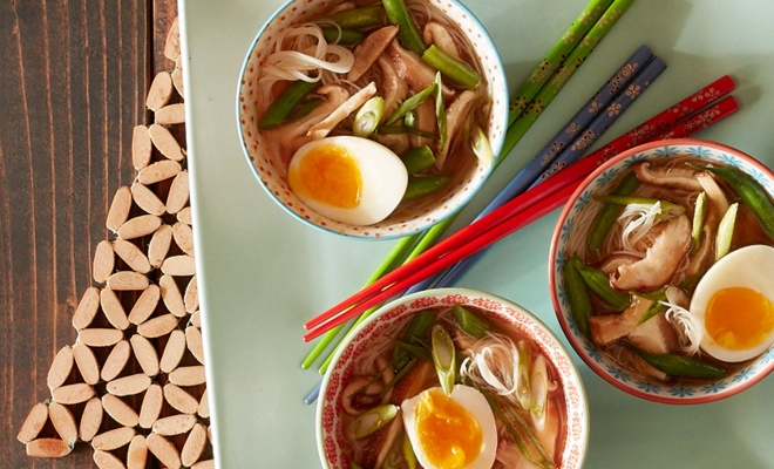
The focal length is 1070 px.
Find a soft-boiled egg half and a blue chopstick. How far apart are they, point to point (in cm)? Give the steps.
Soft-boiled egg half: at (348, 178), depth: about 48.5 cm
Blue chopstick: at (568, 142), depth: about 49.5 cm
Gap in the image plane: about 10.3 cm
Depth gap = 49.5 - 48.5 = 1.0 cm
Distance = sqrt(gap in the image plane^2 + depth gap^2) = sqrt(10.3^2 + 1.0^2) = 10.3 cm
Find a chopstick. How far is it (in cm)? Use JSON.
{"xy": [480, 233], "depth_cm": 48.7}
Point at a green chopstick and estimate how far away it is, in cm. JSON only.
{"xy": [373, 278], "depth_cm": 50.6}
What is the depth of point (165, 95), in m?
0.576
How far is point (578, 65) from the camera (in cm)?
49.6
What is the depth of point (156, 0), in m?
0.577
